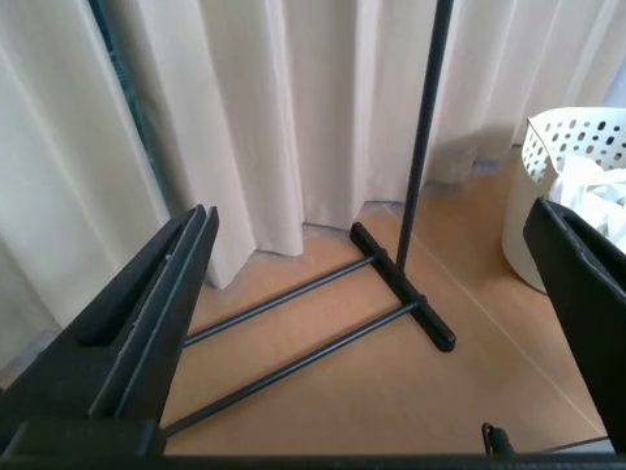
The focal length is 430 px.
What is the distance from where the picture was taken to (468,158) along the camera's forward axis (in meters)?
1.21

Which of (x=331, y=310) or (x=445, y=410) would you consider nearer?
(x=445, y=410)

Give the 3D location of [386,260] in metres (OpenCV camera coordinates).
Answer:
(0.184, 0.062, 1.057)

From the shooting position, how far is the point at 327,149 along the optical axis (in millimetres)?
962

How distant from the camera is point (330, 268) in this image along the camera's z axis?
1096 millimetres

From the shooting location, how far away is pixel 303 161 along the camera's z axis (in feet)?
3.27

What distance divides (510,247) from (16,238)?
3.318 feet

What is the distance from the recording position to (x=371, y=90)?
37.12 inches

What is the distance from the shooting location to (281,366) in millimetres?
915

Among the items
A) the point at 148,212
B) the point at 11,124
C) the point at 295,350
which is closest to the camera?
the point at 11,124

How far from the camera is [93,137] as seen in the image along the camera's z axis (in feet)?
2.23

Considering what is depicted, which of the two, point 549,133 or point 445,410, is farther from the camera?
point 549,133

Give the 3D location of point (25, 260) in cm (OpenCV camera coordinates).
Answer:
(-47.4, 4.2, 73.0)

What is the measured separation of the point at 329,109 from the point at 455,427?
0.68 meters

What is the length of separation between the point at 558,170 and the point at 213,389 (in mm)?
800

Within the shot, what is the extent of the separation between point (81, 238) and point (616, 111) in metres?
1.20

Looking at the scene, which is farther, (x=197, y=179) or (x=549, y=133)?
(x=549, y=133)

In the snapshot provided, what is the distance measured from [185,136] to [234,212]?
247 mm

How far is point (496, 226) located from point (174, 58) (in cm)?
92.1

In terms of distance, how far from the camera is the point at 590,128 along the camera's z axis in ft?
3.31

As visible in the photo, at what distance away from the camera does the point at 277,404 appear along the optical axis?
86.0 centimetres

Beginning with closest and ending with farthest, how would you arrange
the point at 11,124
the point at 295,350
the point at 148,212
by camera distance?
1. the point at 11,124
2. the point at 148,212
3. the point at 295,350

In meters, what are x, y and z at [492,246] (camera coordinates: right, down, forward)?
(0.481, 0.029, 1.117)
